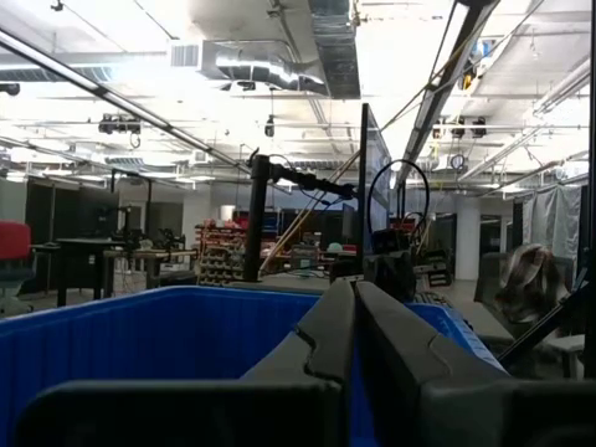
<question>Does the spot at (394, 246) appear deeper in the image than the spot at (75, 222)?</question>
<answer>no</answer>
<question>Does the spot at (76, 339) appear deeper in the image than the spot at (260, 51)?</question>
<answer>no</answer>
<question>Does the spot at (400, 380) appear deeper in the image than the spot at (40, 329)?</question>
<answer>no</answer>
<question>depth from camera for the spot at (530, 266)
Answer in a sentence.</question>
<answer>The photo places the spot at (530, 266) at a depth of 1.932 metres.</answer>
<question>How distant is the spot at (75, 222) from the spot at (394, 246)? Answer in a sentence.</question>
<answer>A string stretched from the spot at (394, 246) to the spot at (75, 222) would measure 4.800 metres.</answer>
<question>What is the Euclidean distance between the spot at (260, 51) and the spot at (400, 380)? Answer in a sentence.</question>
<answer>The distance of the spot at (260, 51) from the spot at (400, 380) is about 4.000 metres.</answer>
